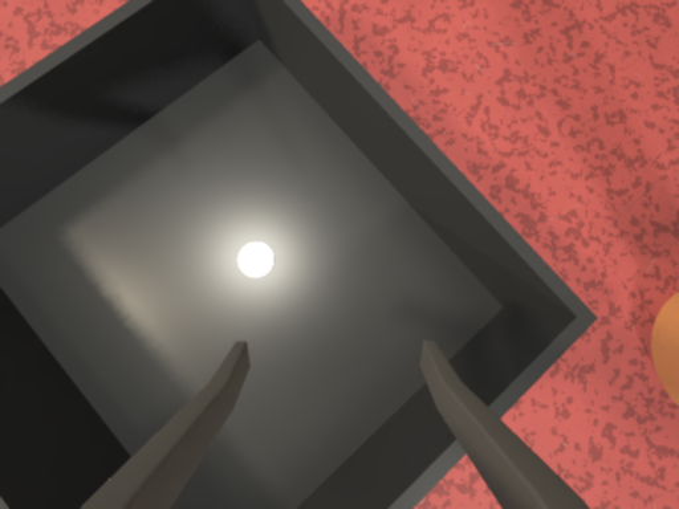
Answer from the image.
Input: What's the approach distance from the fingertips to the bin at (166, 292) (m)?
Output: Around 0.066 m
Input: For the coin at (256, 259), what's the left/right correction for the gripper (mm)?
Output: Left 49 mm
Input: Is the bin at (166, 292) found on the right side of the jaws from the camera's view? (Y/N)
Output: N
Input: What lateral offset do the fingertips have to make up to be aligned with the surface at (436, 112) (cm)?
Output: Right 7.1 cm
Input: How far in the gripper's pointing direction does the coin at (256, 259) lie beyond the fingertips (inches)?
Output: Around 3.0 in
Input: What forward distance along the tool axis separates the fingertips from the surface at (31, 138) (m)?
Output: Around 0.074 m
